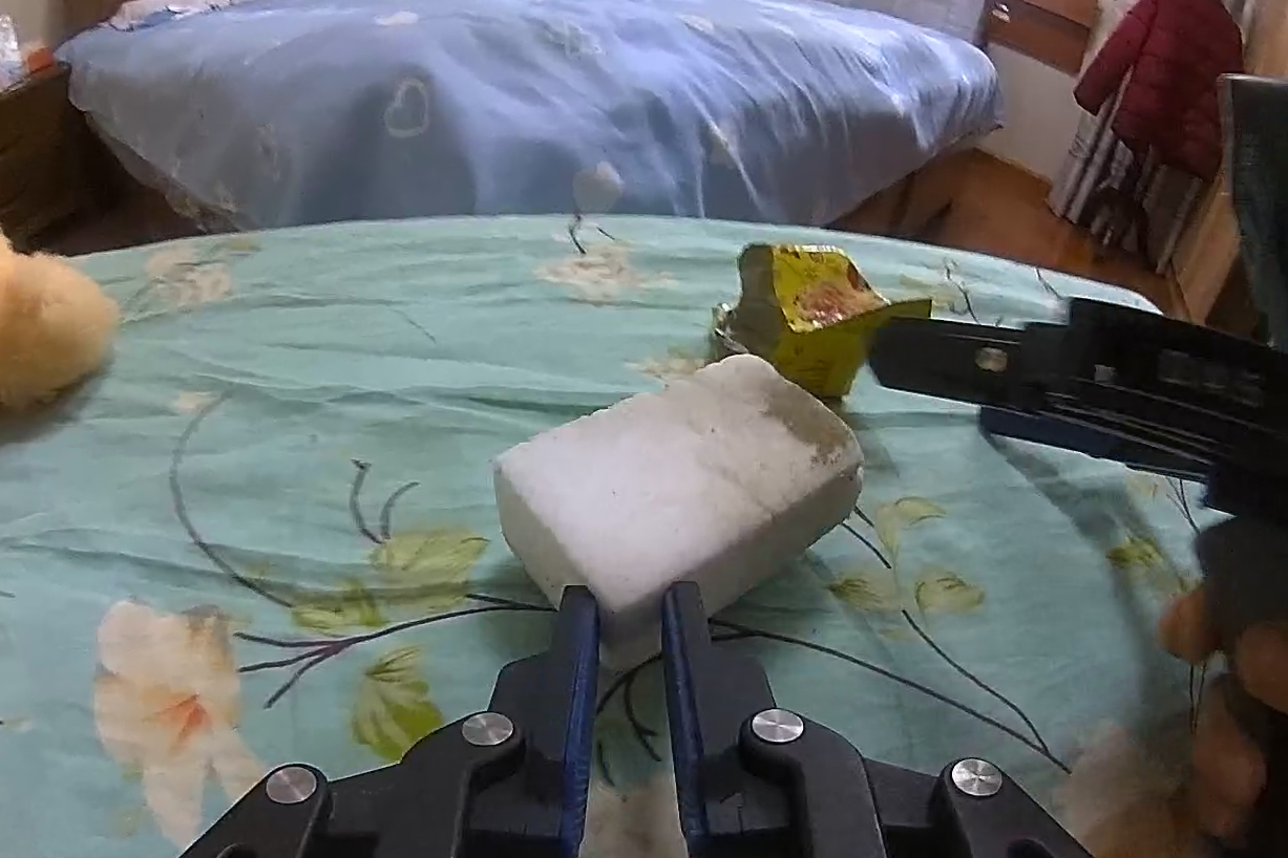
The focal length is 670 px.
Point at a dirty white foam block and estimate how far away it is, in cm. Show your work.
Position in the image: (684, 483)
Endpoints: (628, 399), (742, 594)
Size in pixels = √((742 - 628)² + (594 - 399)²) = 226 px
True size ≈ 5.3 cm
Distance from the camera = focal length · true size / size in pixels = 670 · 5.3 / 226 = 15.7 cm
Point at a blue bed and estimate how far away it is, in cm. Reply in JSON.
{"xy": [537, 89], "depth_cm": 39.5}
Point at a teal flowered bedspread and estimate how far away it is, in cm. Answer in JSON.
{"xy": [307, 393], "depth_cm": 21.8}
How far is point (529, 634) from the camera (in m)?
0.161
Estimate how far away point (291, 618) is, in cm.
15.6
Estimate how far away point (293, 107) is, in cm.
38.4
